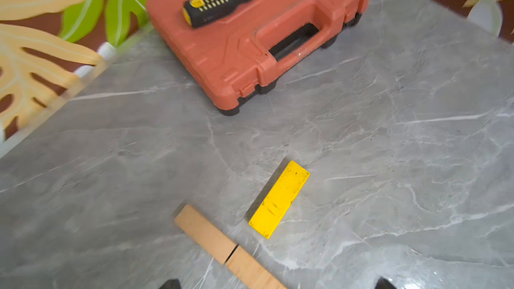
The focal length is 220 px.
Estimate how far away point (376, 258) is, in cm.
26.5
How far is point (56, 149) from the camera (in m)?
0.30
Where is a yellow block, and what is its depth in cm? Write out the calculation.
Pixel: (269, 214)
Opposite edges: (258, 232), (300, 166)
Size in pixels = sqrt((300 - 258)^2 + (232 - 166)^2) = 78 px
True size ≈ 9.0 cm
Depth = focal length * true size / size in pixels = 220 * 9.0 / 78 = 25.4 cm
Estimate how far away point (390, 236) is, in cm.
27.2
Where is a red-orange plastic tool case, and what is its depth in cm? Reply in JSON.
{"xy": [305, 8], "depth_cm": 30.3}
